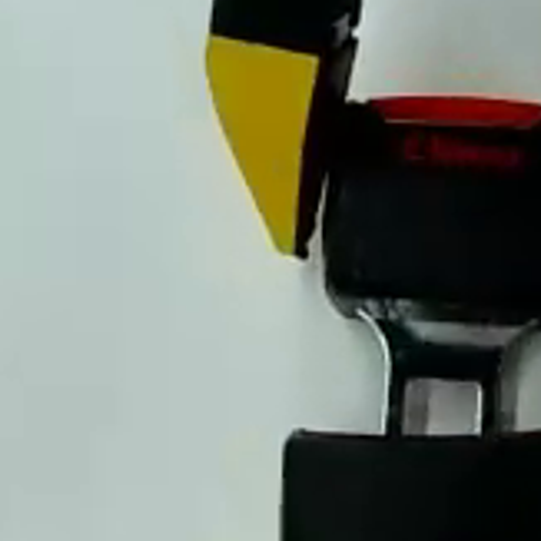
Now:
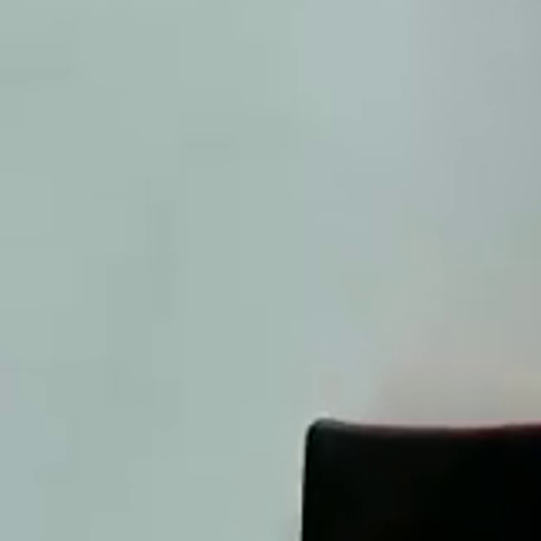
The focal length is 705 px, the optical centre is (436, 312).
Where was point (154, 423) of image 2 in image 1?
[114, 433]
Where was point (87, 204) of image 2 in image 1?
[44, 207]
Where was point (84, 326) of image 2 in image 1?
[39, 334]
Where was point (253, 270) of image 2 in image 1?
[220, 275]
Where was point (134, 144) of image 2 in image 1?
[94, 147]
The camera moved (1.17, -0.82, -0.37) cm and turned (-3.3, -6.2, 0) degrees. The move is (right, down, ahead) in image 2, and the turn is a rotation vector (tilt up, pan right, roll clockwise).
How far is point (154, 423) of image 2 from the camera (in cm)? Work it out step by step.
In image 1: (114, 433)
Lens distortion: too large to triangulate
Depth ≈ 16.6 cm
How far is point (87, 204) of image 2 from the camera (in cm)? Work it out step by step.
In image 1: (44, 207)
Lens distortion: too large to triangulate
Depth ≈ 19.0 cm
